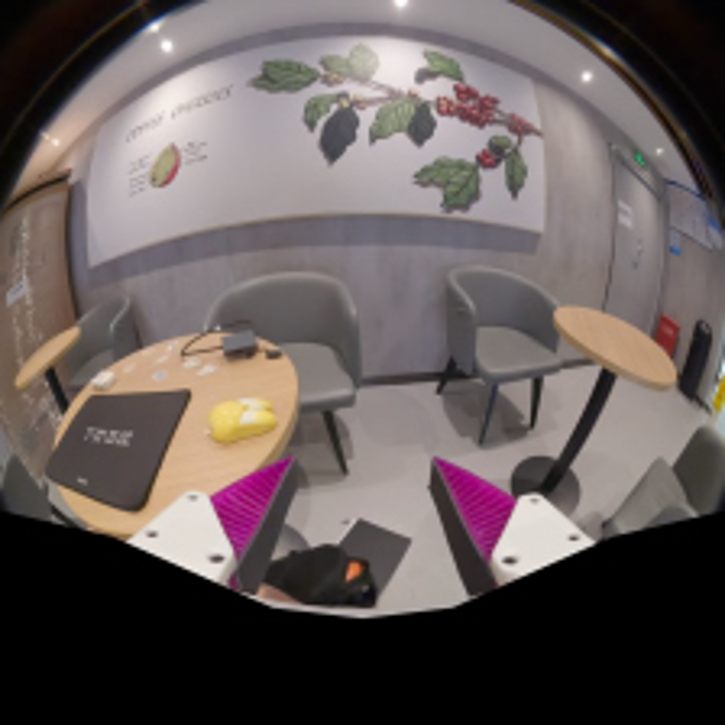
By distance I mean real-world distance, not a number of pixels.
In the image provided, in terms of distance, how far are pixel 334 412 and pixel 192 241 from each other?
1321 mm

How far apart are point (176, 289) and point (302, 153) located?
1.063 metres

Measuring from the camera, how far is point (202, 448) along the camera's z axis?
1.049ft

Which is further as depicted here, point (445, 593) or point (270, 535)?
point (445, 593)

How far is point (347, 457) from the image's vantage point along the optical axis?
136.9cm

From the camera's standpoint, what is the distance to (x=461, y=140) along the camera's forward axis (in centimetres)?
108.6

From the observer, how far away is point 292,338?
1.340m

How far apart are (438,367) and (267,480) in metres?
1.842

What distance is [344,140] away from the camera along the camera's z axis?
1073 millimetres

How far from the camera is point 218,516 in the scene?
0.281 feet

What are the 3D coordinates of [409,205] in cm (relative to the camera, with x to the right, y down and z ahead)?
(24.0, -80.6, 129.4)

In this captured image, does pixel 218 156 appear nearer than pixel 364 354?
Yes

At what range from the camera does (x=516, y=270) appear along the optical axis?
156.7 centimetres

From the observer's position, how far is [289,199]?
48.02 inches

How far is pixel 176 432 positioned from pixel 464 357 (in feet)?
4.054

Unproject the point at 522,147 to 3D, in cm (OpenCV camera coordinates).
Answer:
(94.6, -126.9, 107.8)

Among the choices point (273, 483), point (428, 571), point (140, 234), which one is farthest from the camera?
point (140, 234)

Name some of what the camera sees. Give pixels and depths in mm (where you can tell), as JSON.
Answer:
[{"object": "grey slab", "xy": [373, 545], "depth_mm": 945}, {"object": "leafy mural", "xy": [406, 124], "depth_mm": 1034}, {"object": "dark open laptop", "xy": [131, 448], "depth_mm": 290}, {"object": "grey chair", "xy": [299, 325], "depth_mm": 1327}, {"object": "thin dark cable", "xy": [205, 347]}]
